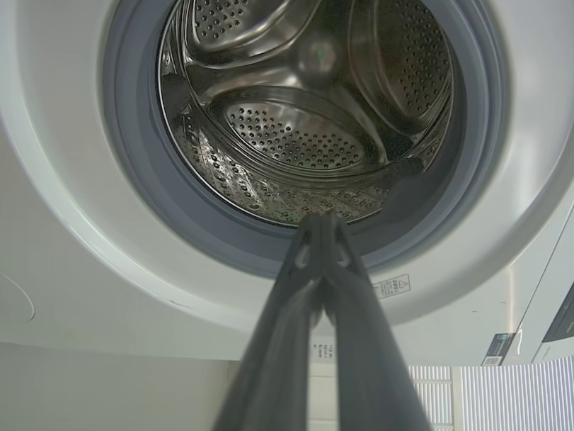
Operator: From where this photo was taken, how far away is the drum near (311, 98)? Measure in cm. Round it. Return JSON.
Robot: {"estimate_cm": 68}
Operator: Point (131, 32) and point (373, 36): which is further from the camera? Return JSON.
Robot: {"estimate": "point (373, 36)"}
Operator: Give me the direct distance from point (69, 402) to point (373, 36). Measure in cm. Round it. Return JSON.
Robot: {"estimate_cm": 89}
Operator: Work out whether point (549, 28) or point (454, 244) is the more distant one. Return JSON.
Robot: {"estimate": "point (454, 244)"}
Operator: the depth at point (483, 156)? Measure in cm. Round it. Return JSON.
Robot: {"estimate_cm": 29}
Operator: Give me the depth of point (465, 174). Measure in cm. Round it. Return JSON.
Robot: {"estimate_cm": 30}
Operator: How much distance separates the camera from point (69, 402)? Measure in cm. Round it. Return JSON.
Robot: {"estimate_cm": 72}
